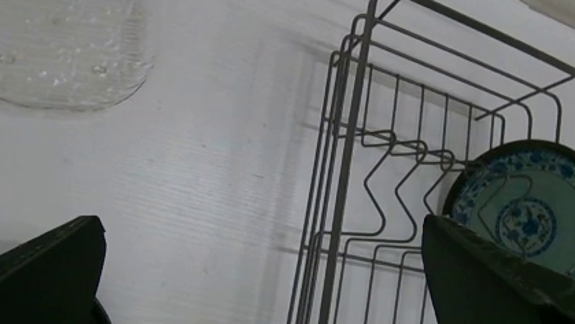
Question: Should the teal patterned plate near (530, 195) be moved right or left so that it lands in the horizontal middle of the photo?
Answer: Left.

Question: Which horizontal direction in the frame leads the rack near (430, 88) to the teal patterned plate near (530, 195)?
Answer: Right.

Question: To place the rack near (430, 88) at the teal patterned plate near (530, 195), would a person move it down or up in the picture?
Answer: Down.

